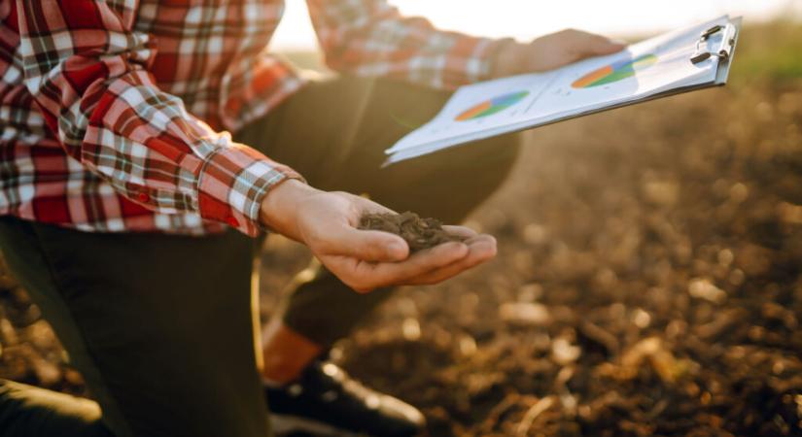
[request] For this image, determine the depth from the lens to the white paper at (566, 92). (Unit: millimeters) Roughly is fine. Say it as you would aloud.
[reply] six hundred ninety-five millimetres
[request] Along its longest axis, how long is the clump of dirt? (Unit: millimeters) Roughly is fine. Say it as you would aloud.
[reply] seventy-two millimetres
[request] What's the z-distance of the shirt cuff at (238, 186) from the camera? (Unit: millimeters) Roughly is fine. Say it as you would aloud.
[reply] six hundred one millimetres
